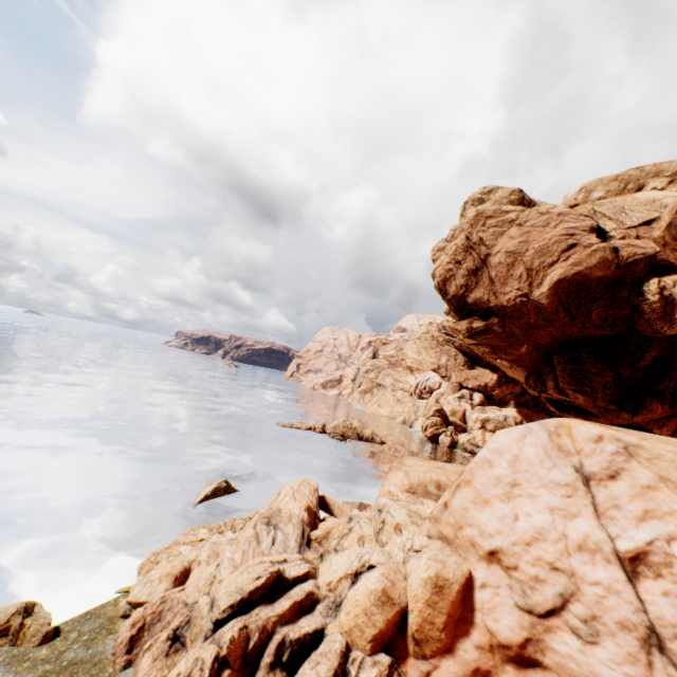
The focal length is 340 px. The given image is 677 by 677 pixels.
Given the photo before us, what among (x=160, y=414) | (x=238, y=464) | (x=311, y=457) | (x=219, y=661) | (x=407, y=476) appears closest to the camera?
(x=219, y=661)

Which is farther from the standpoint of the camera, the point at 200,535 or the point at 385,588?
the point at 200,535

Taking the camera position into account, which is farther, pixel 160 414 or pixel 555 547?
pixel 160 414

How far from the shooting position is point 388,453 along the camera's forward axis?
48812mm

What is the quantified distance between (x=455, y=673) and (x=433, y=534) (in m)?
2.82

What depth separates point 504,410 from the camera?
69.3 metres

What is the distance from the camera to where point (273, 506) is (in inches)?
514

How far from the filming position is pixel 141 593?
12.0 meters

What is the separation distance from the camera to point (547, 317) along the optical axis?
3353 centimetres

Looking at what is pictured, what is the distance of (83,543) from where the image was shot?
16812 millimetres

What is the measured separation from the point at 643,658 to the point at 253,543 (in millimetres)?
10392

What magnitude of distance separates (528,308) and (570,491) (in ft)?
96.0

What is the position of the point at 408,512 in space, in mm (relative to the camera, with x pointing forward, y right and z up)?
(10977, 2281, -5643)

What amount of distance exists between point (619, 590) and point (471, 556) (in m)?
2.96

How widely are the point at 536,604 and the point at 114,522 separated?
21.0m

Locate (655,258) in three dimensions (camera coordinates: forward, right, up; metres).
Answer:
(28.39, 26.57, 6.70)

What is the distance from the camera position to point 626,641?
6910mm

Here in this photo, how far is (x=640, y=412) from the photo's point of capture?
3306 cm

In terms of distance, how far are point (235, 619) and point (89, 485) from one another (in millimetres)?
20271

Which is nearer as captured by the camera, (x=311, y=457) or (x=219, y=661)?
(x=219, y=661)

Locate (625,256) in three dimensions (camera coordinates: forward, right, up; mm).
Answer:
(28859, 24485, 6989)

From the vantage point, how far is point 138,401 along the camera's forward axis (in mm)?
49219

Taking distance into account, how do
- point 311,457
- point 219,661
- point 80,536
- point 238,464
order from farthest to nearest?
point 311,457
point 238,464
point 80,536
point 219,661
